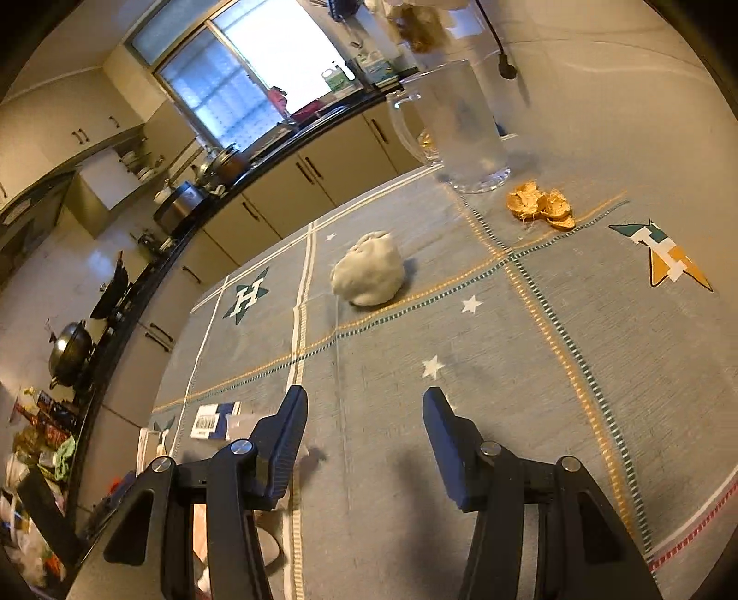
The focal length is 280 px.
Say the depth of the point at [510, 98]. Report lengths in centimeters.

About 41.6 cm from the camera.

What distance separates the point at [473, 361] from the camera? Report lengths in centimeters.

Roughly 17.2 cm.

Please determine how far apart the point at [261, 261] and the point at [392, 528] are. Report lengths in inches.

Roughly 17.9 in in a straight line.

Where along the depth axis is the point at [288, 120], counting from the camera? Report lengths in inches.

Approximately 53.2 in.

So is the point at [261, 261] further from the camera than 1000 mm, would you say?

no

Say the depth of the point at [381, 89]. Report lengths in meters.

Around 1.241 m.

